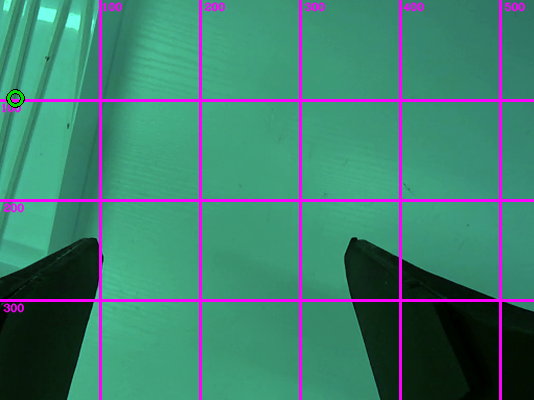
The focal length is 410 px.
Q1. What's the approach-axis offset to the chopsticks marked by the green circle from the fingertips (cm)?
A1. 15.1 centimeters

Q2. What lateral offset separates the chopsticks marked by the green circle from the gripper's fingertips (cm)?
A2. 14.3 centimeters left

